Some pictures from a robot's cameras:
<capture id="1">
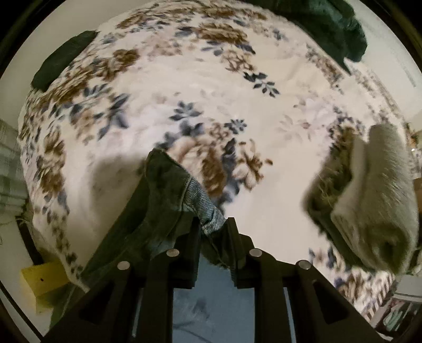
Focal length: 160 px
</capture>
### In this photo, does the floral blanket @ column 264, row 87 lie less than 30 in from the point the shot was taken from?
Yes.

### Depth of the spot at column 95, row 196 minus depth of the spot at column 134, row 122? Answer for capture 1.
-1.6 in.

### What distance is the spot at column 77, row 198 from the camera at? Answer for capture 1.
9.4 in.

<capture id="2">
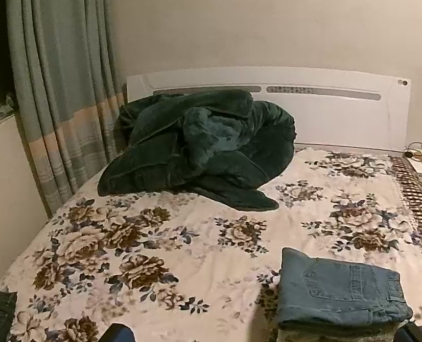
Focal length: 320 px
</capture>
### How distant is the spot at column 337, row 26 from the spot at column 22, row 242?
83.0 in.

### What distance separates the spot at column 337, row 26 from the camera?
64.0 in.

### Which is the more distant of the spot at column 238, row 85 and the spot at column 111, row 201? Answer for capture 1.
The spot at column 238, row 85.

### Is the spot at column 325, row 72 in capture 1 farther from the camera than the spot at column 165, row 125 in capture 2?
No.

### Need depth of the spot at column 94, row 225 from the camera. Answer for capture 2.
48.7 in.

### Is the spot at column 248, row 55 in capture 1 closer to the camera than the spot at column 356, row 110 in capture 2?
Yes.

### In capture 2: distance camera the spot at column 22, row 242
54.9 in.

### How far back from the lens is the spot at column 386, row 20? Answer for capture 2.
59.6 in.

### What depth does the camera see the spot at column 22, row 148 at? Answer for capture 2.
55.5 in.

